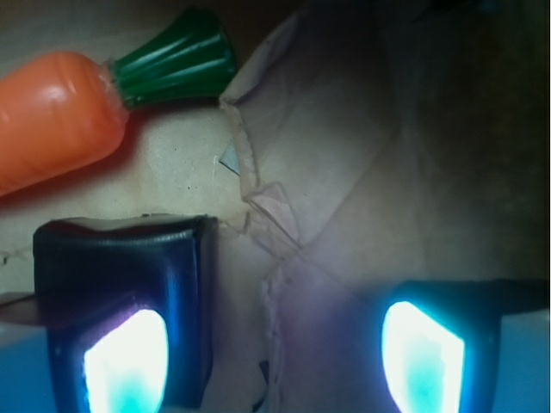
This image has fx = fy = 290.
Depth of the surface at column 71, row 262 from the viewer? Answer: 6.2 cm
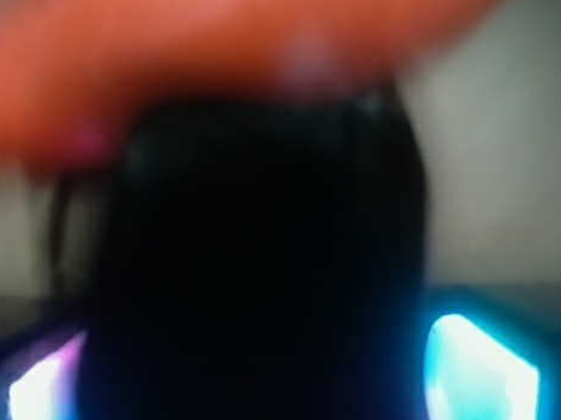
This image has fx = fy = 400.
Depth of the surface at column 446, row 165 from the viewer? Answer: 7.6 cm
